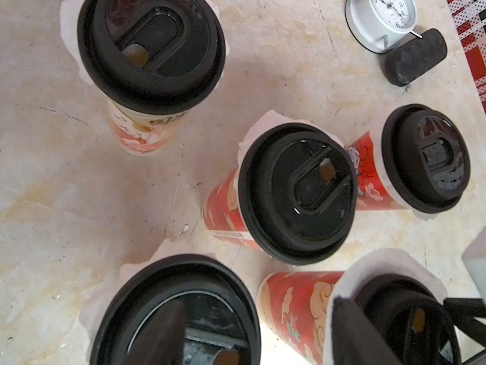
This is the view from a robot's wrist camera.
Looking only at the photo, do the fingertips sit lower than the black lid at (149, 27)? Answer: Yes.
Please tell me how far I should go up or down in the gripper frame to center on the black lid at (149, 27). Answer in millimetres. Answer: Go 61 mm up.
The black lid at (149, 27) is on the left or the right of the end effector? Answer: Left, judging by the image.
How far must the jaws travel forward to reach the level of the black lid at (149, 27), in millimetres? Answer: 132 mm from the fingertips.
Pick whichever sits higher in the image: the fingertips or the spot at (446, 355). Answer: The fingertips are higher in the image.
